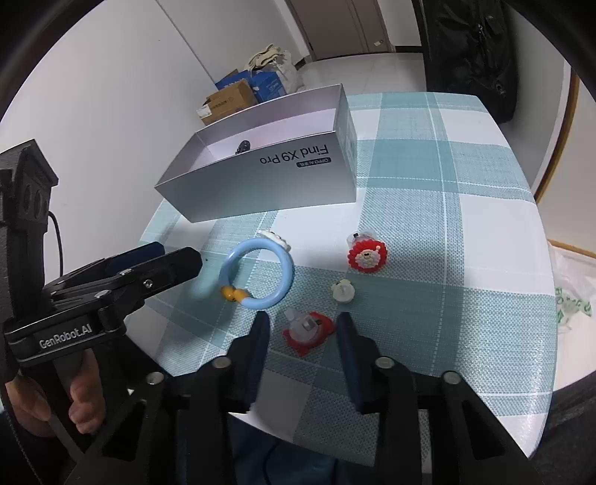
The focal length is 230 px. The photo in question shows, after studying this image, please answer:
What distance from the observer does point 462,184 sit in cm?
13.9

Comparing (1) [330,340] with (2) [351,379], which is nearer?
(2) [351,379]

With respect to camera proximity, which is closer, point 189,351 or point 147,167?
point 189,351

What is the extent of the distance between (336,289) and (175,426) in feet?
0.343

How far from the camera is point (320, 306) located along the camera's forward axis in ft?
0.449

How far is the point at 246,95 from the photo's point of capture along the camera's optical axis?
0.882m

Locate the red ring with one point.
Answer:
[307, 330]

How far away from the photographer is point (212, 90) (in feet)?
3.204

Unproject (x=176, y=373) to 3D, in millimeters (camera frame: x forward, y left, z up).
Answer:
(146, 101, -91)

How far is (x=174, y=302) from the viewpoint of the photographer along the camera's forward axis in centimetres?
18.3

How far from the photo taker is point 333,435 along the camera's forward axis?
0.311 feet

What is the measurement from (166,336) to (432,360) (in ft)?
0.659

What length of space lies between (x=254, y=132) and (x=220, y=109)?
37.46 inches

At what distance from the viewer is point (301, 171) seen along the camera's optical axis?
14.9cm

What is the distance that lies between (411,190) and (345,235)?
0.063 metres

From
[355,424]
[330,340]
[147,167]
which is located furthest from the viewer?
[147,167]

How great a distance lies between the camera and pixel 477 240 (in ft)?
0.384

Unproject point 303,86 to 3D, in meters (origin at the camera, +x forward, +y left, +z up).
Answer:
(1.337, 0.006, 1.256)
